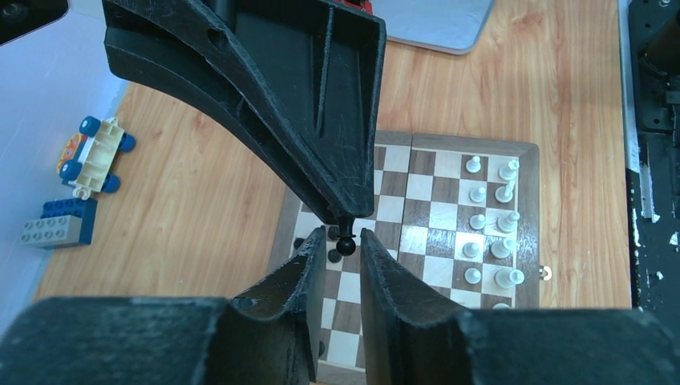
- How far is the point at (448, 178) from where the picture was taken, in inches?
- 16 inches
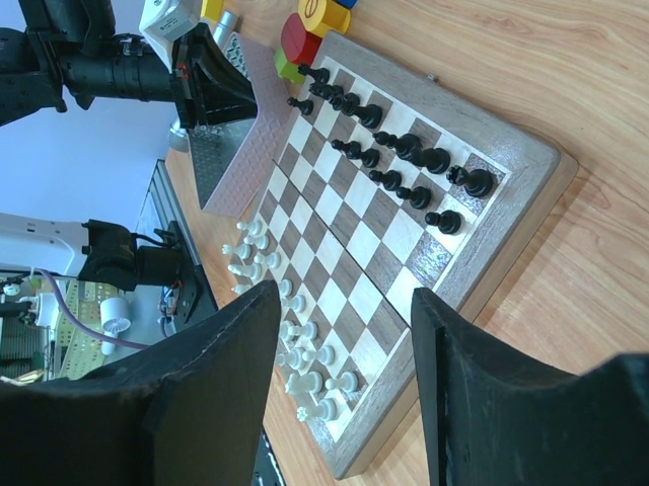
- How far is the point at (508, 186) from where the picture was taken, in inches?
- 10 inches
